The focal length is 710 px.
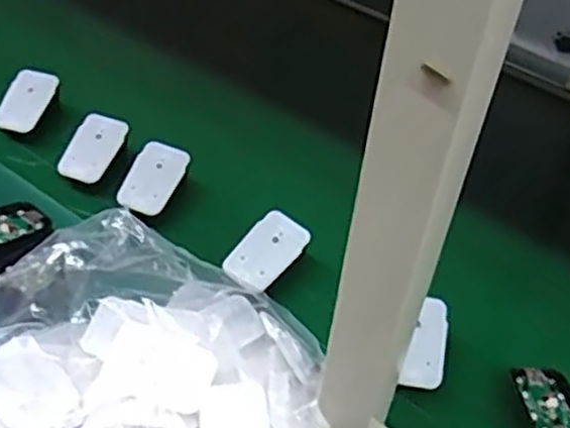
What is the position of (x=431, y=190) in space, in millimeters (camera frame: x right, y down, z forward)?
(63, -10, 306)

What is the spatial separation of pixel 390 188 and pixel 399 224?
0.019 m

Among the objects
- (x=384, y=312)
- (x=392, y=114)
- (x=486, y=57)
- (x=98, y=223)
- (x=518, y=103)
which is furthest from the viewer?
(x=518, y=103)

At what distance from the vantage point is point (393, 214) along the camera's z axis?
0.325m

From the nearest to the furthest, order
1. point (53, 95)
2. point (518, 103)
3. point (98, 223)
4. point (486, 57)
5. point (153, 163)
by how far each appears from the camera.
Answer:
point (486, 57), point (98, 223), point (153, 163), point (53, 95), point (518, 103)

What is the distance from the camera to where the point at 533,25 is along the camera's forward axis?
3.060 feet

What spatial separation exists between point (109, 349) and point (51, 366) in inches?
1.46

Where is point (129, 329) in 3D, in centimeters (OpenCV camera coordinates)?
(-10.4, 7.7, 47.8)

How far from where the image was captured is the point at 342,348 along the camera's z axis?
16.34 inches

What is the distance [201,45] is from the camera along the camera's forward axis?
1812 mm

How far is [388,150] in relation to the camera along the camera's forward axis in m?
0.307

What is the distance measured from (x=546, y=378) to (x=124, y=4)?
151.3 cm

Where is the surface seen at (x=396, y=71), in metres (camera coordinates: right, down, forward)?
(0.044, -0.056, 0.277)

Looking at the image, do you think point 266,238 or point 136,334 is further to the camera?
point 266,238

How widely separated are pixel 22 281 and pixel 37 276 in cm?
1.1

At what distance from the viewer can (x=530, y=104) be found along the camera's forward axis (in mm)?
802

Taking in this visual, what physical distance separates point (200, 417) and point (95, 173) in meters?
0.274

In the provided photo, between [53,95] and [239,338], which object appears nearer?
[239,338]

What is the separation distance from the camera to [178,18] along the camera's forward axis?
70.26 inches

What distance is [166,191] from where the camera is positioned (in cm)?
61.9

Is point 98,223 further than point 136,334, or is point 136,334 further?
point 98,223

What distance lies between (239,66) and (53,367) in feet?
4.802

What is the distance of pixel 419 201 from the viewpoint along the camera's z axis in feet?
1.026
